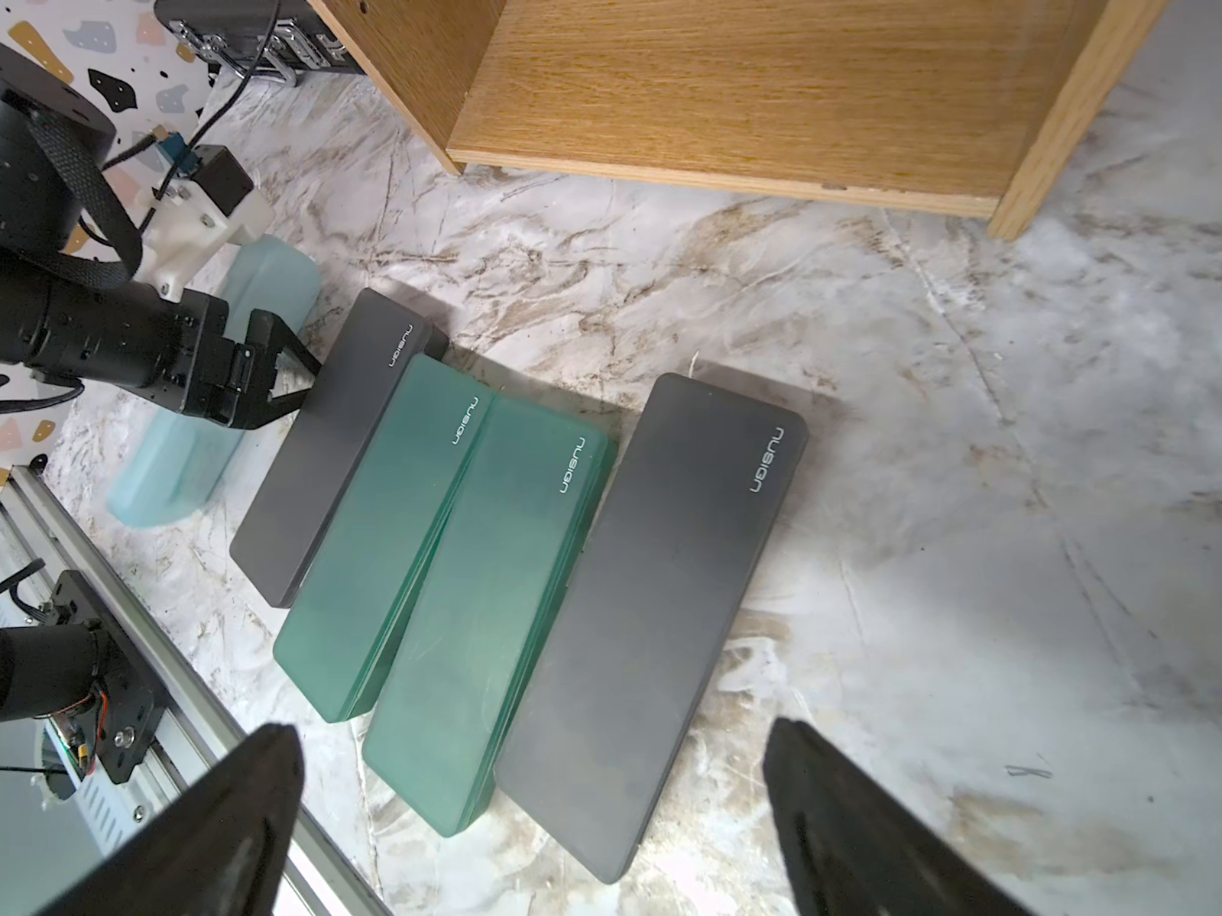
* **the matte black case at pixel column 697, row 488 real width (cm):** 6.8
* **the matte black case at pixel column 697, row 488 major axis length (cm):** 19.3
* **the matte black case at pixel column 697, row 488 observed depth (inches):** 8.7
